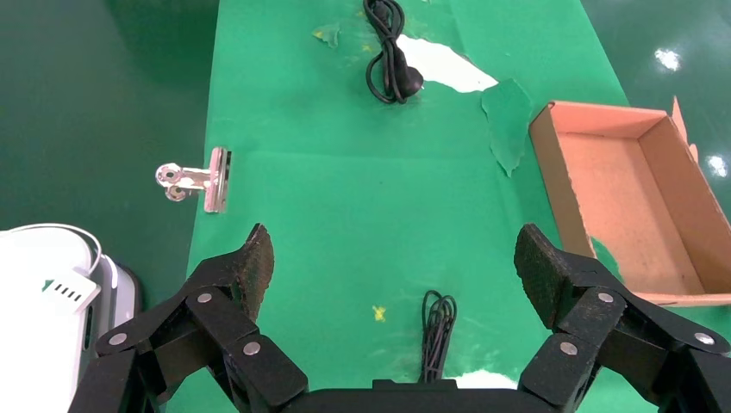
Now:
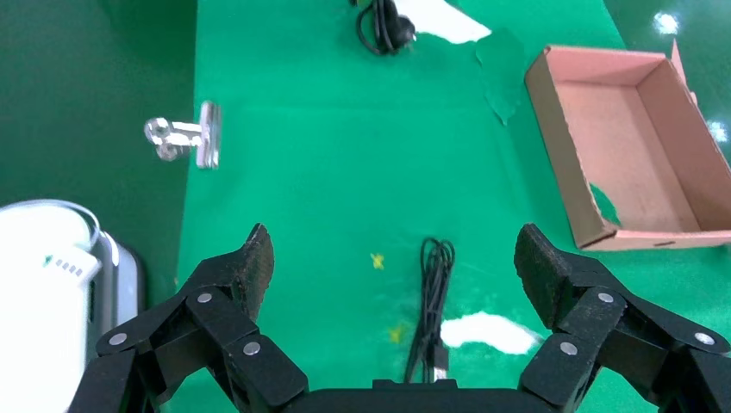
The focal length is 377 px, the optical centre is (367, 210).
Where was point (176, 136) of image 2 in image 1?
[185, 181]
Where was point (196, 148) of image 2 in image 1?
[204, 192]
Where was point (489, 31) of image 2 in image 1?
[495, 81]
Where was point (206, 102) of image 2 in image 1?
[217, 149]
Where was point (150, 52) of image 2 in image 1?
[164, 93]
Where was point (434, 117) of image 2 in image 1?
[439, 166]
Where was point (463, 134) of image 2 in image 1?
[467, 184]
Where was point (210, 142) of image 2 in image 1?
[218, 187]
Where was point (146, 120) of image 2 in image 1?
[158, 166]
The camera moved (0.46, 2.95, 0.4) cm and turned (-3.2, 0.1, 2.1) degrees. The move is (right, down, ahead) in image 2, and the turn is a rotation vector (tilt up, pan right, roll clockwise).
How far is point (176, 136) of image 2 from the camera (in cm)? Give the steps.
Same point in image 1: (185, 181)
Lens distortion: small
Without the rotation = (185, 181) rotated by (3.2, -0.1, -2.1) degrees = (182, 166)
Disparity in y = 166 - 136 = 30 px
Pixels from centre = 166 - 210 = -44 px
Depth = (focal length * move down - pixels from centre * move ahead) / disparity = (377 * 2.95 - (-44) * 0.4) / 30 = (1112.15 - (-17.6)) / 30 = 1129.75 / 30 = 37.7 cm
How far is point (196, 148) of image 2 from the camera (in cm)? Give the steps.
Same point in image 1: (204, 192)
Lens distortion: small
Without the rotation = (204, 192) rotated by (3.2, -0.1, -2.1) degrees = (202, 177)
Disparity in y = 177 - 148 = 29 px
Pixels from centre = 177 - 210 = -33 px
Depth = (focal length * move down - pixels from centre * move ahead) / disparity = (377 * 2.95 - (-33) * 0.4) / 29 = (1112.15 - (-13.2)) / 29 = 1125.35 / 29 = 38.8 cm
